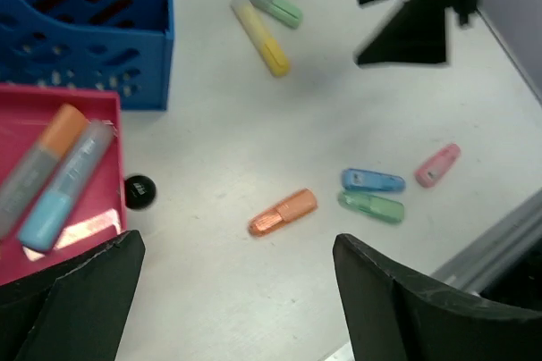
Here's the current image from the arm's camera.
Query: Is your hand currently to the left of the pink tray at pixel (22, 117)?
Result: no
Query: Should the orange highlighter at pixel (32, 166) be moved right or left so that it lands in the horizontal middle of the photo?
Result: right
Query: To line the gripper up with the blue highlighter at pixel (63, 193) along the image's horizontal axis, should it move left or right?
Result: left
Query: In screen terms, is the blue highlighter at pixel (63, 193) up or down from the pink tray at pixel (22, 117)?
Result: down
